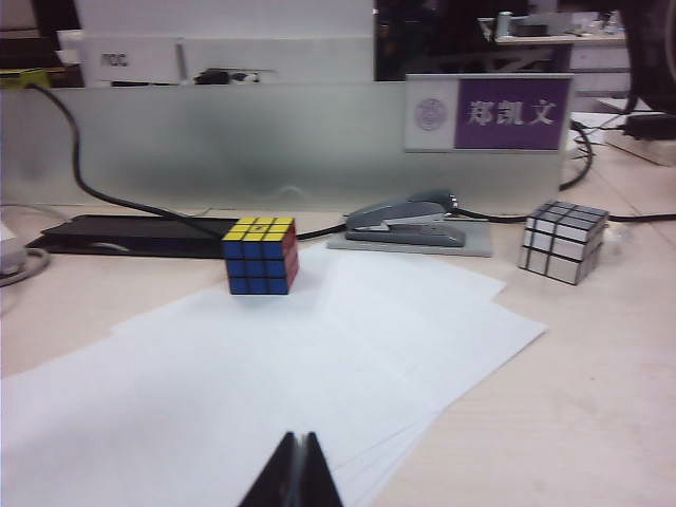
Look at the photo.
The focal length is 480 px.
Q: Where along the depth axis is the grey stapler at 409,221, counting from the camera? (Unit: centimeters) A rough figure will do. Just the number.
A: 53
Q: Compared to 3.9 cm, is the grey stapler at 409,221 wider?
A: yes
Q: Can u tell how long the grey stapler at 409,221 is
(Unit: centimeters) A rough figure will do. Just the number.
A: 11
